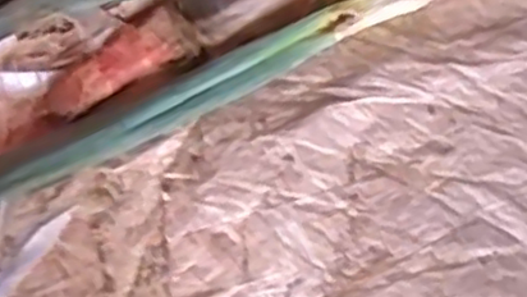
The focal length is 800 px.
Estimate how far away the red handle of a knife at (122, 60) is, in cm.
64.3
